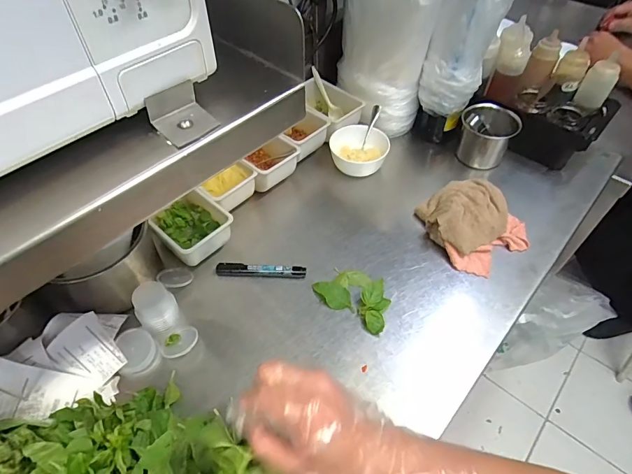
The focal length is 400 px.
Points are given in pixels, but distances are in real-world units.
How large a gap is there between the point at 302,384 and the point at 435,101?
0.61 m

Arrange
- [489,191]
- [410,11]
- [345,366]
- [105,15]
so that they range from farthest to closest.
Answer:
[489,191] → [410,11] → [345,366] → [105,15]

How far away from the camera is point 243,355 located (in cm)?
52.8

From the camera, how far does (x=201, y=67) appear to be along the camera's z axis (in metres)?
0.27

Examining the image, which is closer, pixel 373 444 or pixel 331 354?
pixel 373 444

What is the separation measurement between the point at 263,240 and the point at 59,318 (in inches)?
11.59

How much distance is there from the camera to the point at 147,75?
24.6 cm

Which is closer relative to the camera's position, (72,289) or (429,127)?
(72,289)

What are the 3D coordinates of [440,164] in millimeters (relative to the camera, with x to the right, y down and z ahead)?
(257, -150, 834)

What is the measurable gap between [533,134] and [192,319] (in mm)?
699

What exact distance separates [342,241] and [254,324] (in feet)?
0.62

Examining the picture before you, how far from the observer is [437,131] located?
806mm

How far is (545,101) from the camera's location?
766 millimetres

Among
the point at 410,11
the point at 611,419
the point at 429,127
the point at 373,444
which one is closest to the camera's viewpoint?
the point at 373,444

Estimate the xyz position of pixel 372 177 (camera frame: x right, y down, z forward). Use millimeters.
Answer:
(108, -113, 759)

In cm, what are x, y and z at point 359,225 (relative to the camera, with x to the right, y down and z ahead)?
(7.2, -1.9, 66.4)

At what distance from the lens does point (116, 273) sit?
1.746ft

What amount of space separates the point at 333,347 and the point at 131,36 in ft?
1.39

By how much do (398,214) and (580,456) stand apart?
960 mm

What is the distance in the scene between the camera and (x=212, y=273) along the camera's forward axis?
2.002 ft

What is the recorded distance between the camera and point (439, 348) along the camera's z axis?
53.9 cm

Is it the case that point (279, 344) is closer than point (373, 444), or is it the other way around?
point (373, 444)

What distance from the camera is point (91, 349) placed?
1.555 ft
